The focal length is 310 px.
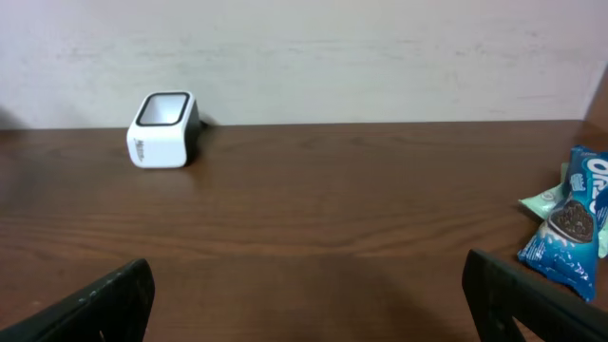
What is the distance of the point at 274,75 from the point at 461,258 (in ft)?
1.409

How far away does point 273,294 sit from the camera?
0.926 ft

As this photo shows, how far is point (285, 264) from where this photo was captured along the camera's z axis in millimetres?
312

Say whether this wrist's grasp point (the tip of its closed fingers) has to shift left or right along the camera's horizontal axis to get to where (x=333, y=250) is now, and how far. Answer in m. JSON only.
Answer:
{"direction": "right", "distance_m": 0.035}

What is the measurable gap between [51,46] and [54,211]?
34.7cm

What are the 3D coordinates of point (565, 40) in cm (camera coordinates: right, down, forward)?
(45.9, -22.5, 53.0)

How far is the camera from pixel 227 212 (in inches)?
15.17

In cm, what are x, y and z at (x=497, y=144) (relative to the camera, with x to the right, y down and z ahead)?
(33.2, -4.2, 51.9)

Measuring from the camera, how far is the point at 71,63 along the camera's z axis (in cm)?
56.9

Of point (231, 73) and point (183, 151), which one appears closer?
point (183, 151)

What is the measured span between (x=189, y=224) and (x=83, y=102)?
43.4cm

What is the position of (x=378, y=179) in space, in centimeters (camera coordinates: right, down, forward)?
(11.0, 1.3, 44.0)

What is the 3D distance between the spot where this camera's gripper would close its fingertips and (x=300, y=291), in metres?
0.204

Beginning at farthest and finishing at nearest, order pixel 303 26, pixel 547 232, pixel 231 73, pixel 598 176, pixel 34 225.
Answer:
pixel 231 73 > pixel 303 26 > pixel 34 225 > pixel 598 176 > pixel 547 232

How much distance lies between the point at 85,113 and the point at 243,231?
493mm

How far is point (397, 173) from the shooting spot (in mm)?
451

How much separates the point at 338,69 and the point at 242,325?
1.492ft

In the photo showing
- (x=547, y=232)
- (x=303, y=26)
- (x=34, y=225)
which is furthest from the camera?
(x=303, y=26)

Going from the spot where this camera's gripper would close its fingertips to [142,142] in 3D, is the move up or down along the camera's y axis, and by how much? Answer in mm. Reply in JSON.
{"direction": "up", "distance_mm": 76}

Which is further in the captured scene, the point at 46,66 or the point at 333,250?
the point at 46,66

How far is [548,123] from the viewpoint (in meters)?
0.585

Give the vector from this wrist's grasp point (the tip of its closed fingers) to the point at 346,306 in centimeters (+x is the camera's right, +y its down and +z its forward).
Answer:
(4.0, 8.5, 17.4)

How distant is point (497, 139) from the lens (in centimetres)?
53.6

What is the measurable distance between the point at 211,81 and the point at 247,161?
0.196 m

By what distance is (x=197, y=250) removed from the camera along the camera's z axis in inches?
13.02

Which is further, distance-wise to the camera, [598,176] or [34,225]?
[34,225]

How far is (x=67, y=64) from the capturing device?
57.0 cm
